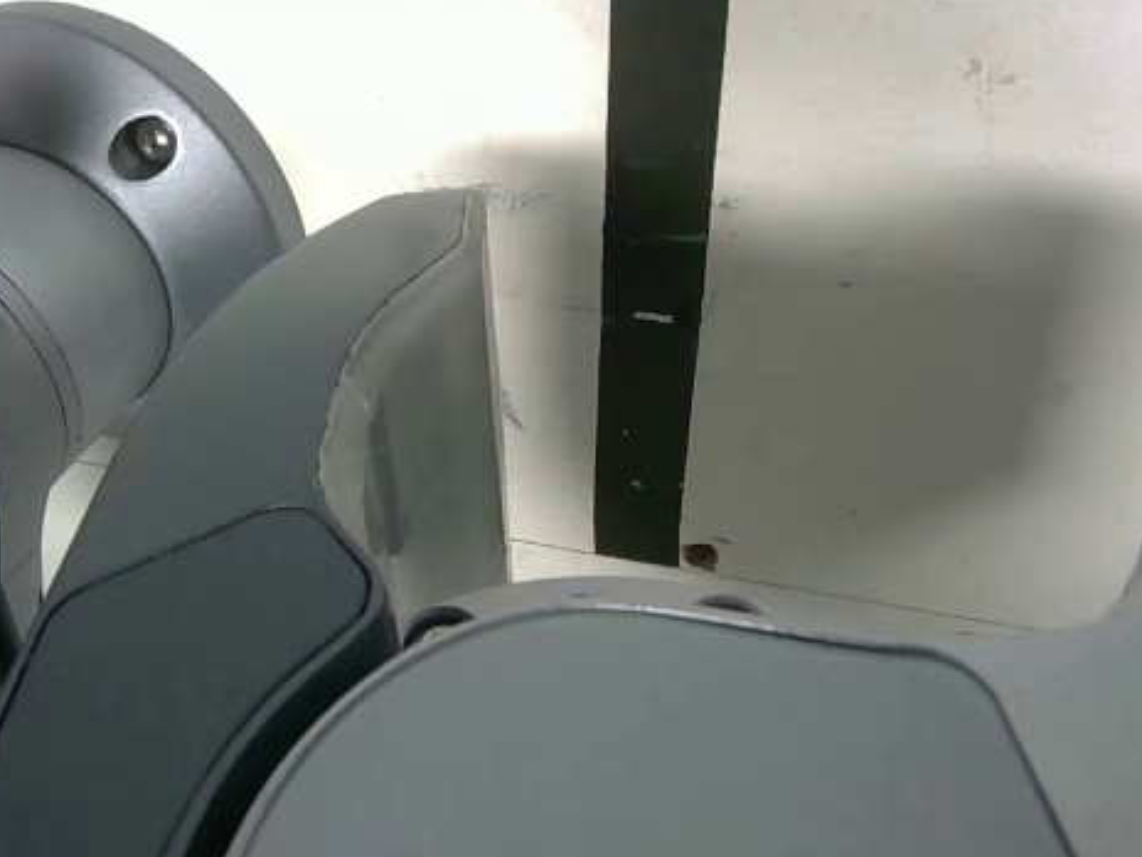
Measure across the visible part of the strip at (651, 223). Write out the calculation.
Physical size ≈ 2.0 cm
Edge pixels: (603, 220), (709, 228)
Size in the image = √((709 − 603)² + (228 − 220)²) = 106 px
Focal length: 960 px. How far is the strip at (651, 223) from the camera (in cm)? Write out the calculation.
Distance from the camera = focal length × physical size ÷ size in the image = 960 × 2.0 ÷ 106 = 18.1 cm
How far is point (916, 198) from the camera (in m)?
0.169
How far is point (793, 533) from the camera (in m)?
0.213
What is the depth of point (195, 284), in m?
0.196
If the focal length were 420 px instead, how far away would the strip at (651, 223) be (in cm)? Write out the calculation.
Distance from the camera = focal length × physical size ÷ size in the image = 420 × 2.0 ÷ 106 = 7.9 cm
